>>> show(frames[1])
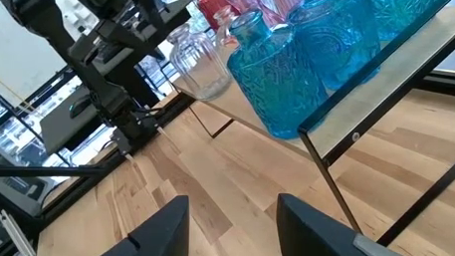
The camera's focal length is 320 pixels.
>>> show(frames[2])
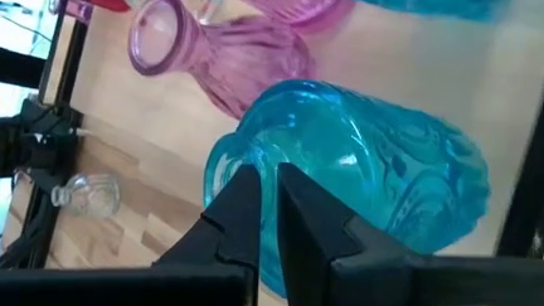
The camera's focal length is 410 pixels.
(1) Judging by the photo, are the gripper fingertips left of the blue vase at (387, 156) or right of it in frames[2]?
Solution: Left
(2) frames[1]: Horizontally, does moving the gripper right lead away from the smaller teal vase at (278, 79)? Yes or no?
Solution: No
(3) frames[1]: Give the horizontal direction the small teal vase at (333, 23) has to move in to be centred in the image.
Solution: Left
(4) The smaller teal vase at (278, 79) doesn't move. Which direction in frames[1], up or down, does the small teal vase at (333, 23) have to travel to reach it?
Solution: Down
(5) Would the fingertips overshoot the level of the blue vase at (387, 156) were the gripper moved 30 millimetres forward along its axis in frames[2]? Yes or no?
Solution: Yes
